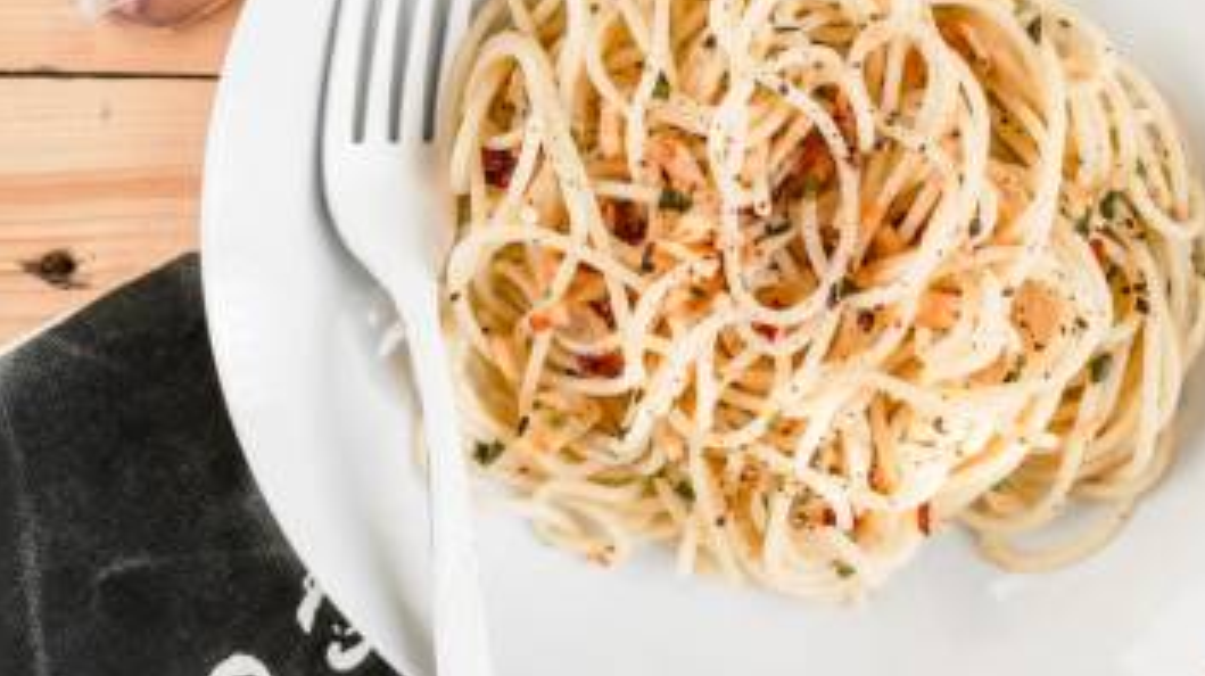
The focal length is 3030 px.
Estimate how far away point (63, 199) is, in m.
0.548
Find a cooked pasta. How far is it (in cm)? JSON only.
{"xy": [817, 230], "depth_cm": 50.8}
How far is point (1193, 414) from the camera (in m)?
0.518
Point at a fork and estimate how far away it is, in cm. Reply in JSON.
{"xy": [404, 268], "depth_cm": 49.9}
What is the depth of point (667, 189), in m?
0.504
